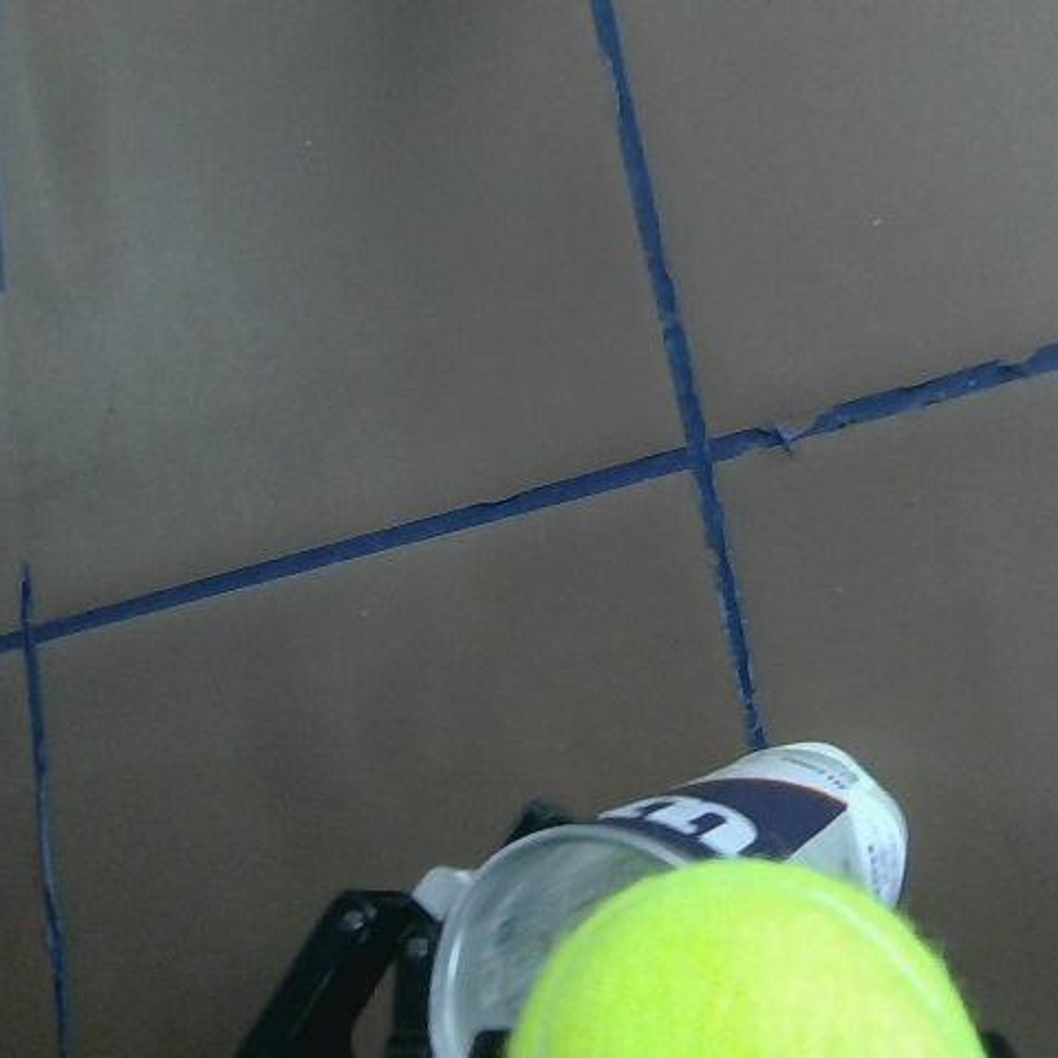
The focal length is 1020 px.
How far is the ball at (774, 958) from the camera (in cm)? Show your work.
Physical size ≈ 6.3 cm
Endpoints: (552, 958), (937, 958)
Size in the image = 937 - 552 = 385 px
Distance = focal length * physical size / size in the image = 1020 * 6.3 / 385 = 16.7 cm
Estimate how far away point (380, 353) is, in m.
0.502
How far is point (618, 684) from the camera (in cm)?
44.1
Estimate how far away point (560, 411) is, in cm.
46.3
